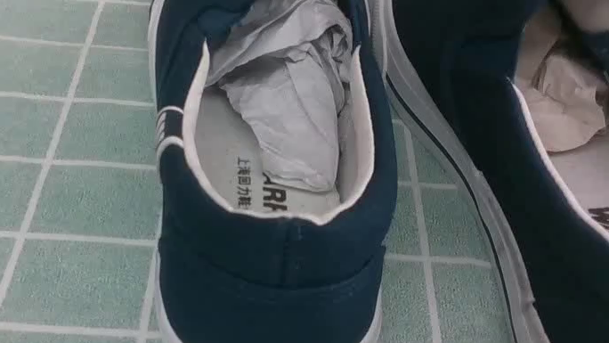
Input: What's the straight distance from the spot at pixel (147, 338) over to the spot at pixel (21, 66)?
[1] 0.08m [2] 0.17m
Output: 2
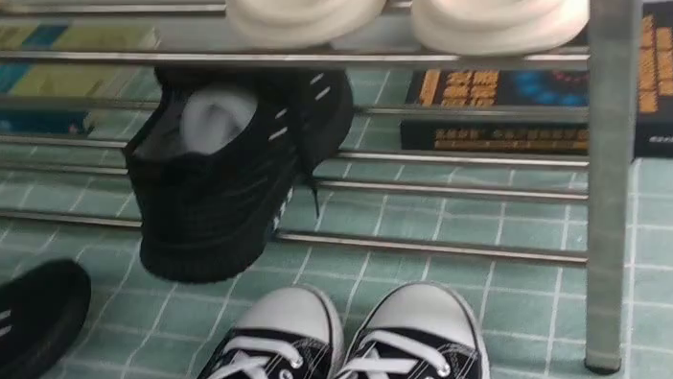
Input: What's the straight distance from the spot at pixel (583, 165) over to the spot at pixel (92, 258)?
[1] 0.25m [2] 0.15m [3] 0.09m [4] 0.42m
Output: 4
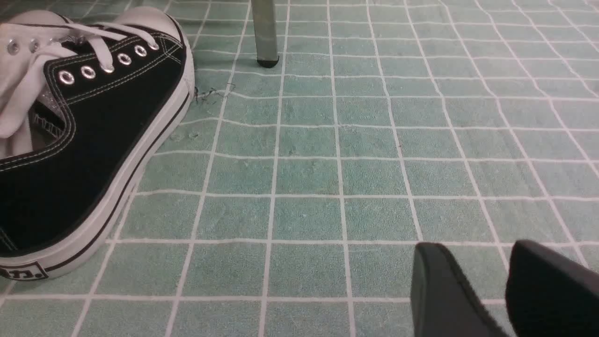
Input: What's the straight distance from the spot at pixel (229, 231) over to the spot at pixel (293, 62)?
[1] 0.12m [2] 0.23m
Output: 2
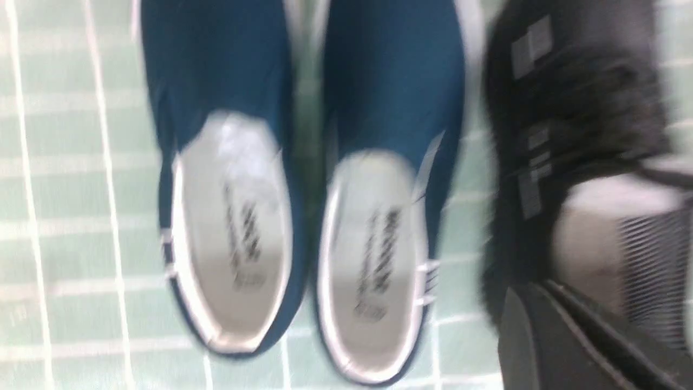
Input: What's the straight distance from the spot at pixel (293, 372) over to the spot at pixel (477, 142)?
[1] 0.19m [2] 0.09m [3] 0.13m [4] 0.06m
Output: 1
